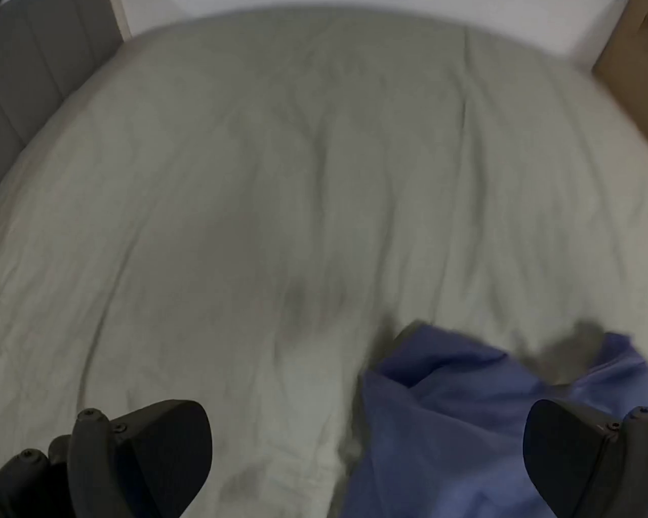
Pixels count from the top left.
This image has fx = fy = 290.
- What's the camera depth reading for pixel column 381, row 382 (centimeters)?
- about 17.5 cm
- Pixel column 320, row 476 vs pixel column 158, row 212: is the first one nearer the camera?
- yep
- How much further away from here is pixel column 476, row 62 than pixel column 391, row 267 (centimeters)?
- about 19.1 cm
- Based on this photo, what's the distance between pixel column 381, row 382 and pixel column 476, row 62 (centimeters)?
- about 56.9 cm
- How far is pixel column 335, row 150 from where the picture was taken (centimeters)?
- about 27.9 cm
- Could you work out the distance between pixel column 283, row 128 and pixel column 335, row 150 (centimeters)?
- about 7.1 cm
